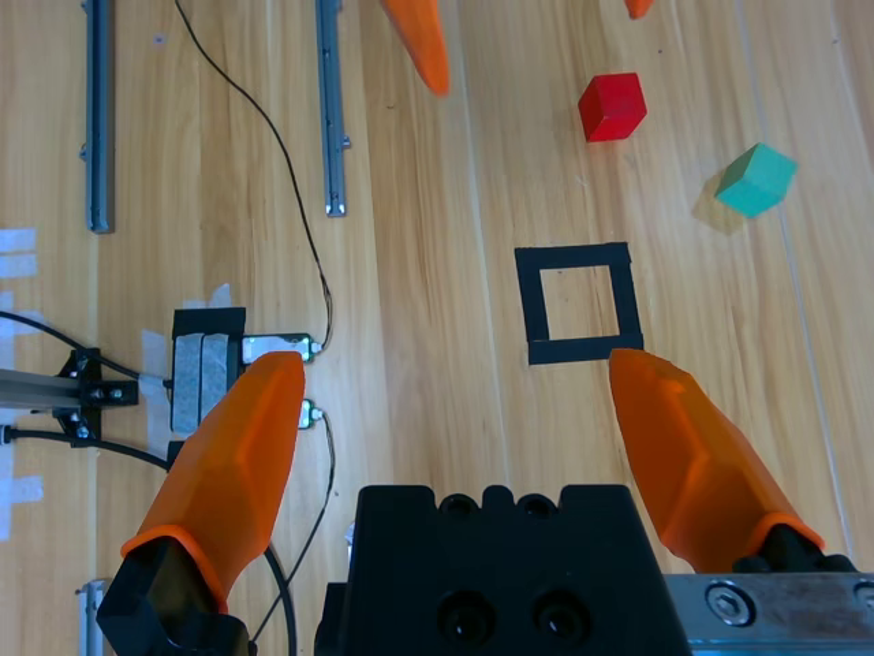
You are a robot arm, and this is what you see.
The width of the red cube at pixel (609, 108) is 57 millimetres.
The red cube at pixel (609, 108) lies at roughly 451 millimetres from the camera.
